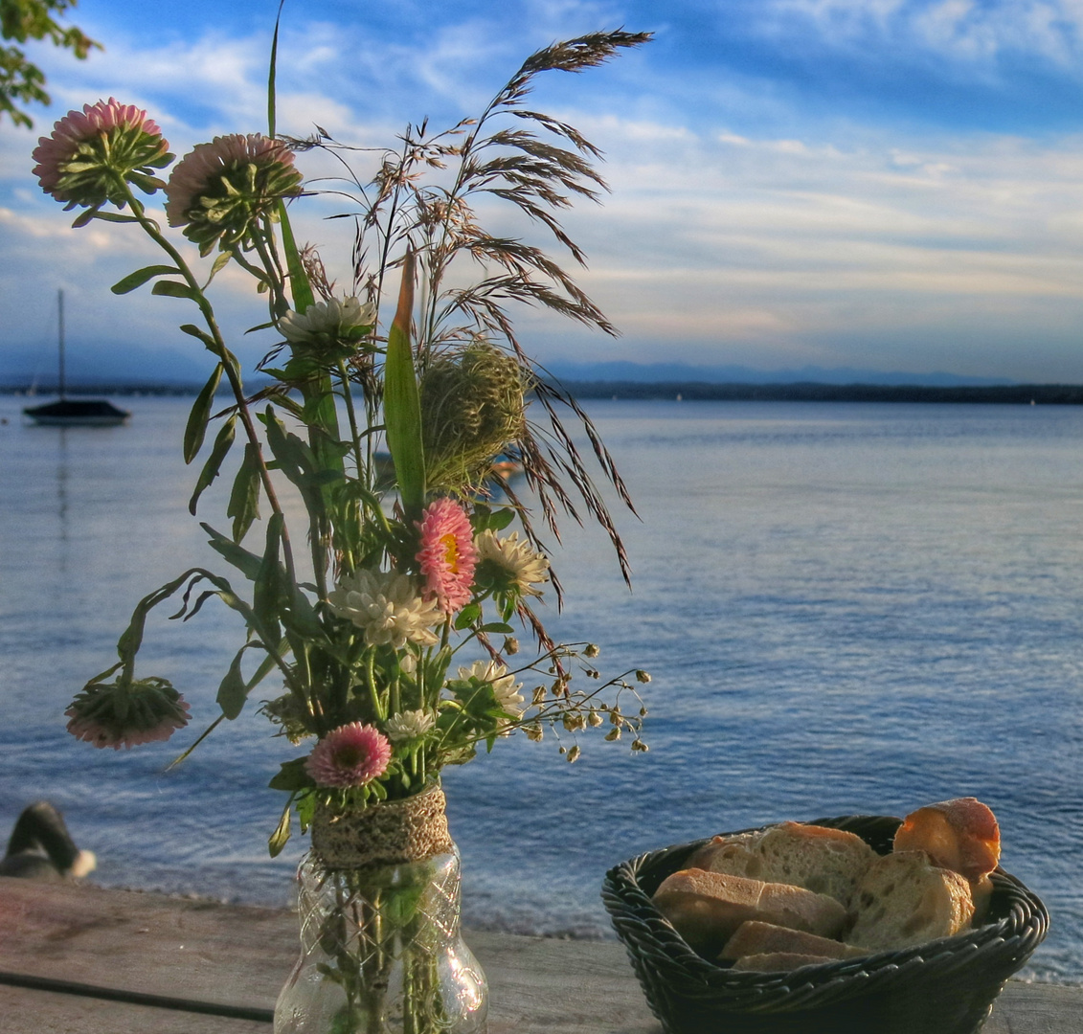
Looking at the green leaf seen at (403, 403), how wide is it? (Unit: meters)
0.014 metres
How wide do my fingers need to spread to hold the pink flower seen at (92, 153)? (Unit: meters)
0.051 metres
